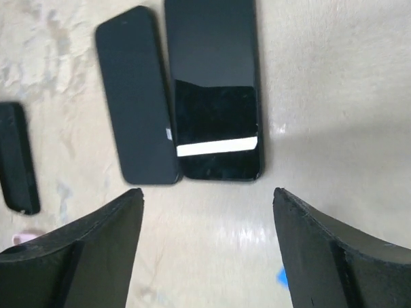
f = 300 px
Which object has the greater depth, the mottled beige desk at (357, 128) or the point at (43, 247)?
The mottled beige desk at (357, 128)
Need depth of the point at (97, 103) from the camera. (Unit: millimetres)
295 millimetres
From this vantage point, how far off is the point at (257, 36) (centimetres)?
19.9 centimetres
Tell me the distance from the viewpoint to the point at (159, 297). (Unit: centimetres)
29.9 centimetres
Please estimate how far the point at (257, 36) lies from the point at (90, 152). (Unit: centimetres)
21.1 centimetres
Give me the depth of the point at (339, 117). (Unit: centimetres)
18.2 centimetres
